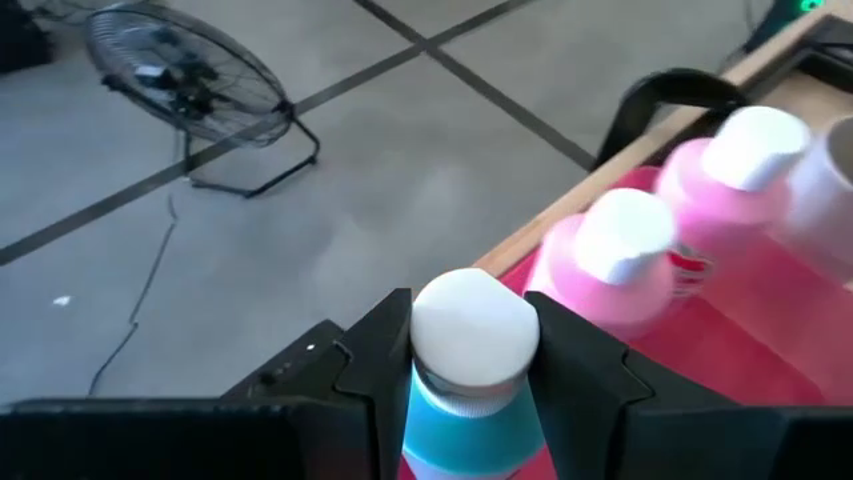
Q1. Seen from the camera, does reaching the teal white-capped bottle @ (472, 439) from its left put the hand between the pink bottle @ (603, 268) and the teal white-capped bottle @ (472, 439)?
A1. No

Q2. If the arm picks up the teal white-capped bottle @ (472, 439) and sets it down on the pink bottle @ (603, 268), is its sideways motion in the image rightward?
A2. Yes

